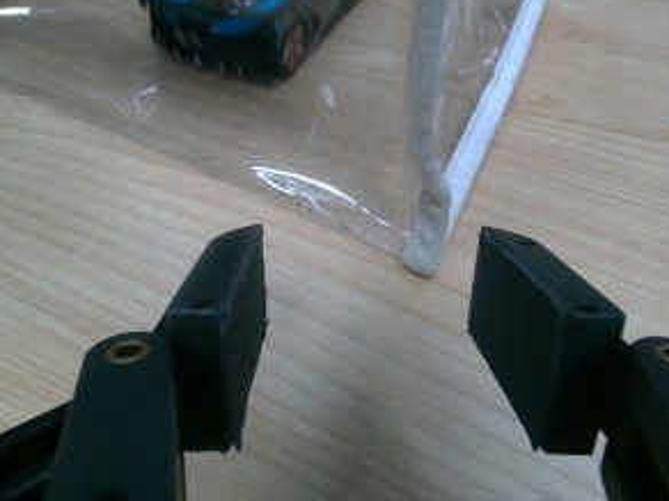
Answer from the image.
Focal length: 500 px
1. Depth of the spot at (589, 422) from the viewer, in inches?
3.0 in
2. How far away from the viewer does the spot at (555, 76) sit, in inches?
8.8 in
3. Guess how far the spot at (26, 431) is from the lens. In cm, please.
6.2 cm
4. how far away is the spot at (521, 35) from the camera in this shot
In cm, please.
23.5 cm
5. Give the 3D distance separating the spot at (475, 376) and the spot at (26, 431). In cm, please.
11.0 cm
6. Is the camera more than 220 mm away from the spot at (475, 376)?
nope
